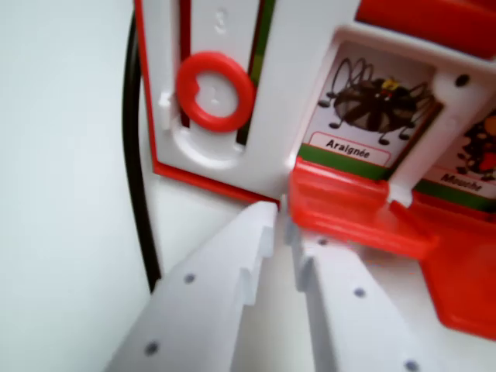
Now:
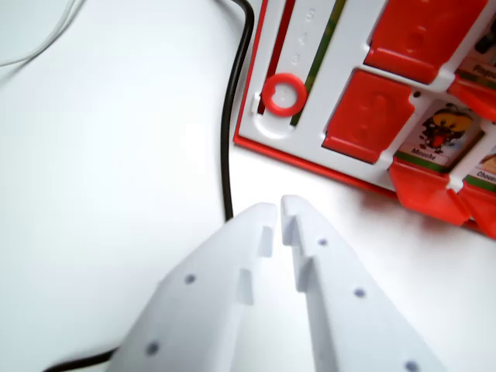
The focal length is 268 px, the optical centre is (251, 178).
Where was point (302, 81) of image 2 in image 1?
[242, 67]
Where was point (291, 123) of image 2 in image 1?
[237, 141]
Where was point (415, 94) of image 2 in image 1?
[459, 82]
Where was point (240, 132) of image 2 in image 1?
[159, 157]
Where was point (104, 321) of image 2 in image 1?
out of view
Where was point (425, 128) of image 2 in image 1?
[468, 140]
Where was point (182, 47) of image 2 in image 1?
[74, 26]
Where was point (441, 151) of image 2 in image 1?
[490, 177]
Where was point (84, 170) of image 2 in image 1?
out of view
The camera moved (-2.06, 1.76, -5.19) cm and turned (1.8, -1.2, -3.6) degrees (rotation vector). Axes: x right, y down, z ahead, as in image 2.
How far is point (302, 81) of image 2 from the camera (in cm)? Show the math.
Same point in image 1: (242, 67)
Lens distortion: small
With the camera's turn undone = (242, 67) rotated by (-1.8, 1.2, 3.6) degrees = (254, 77)
Disparity in x = 254 - 302 = -48 px
Pixels from centre = 254 - 251 = 3 px
Depth = (focal length * move right - pixels from centre * move ahead) / disparity = (268 * (-2.06) - 3 * (-5.19)) / (-48) = (-552.08 - (-15.57)) / (-48) = -536.51 / (-48) = 11.2 cm
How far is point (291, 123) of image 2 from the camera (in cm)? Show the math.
Same point in image 1: (237, 141)
Lens distortion: small
With the camera's turn undone = (237, 141) rotated by (-1.8, 1.2, 3.6) degrees = (245, 149)
Disparity in x = 245 - 291 = -46 px
Pixels from centre = 245 - 251 = -6 px
Depth = (focal length * move right - pixels from centre * move ahead) / disparity = (268 * (-2.06) - (-6) * (-5.19)) / (-46) = (-552.08 - 31.14) / (-46) = -583.22 / (-46) = 12.7 cm
